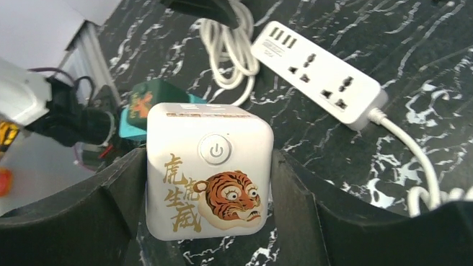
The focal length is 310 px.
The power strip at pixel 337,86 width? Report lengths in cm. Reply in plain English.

A gripper closing on the power strip at pixel 337,86 needs an opening of about 4.8 centimeters.

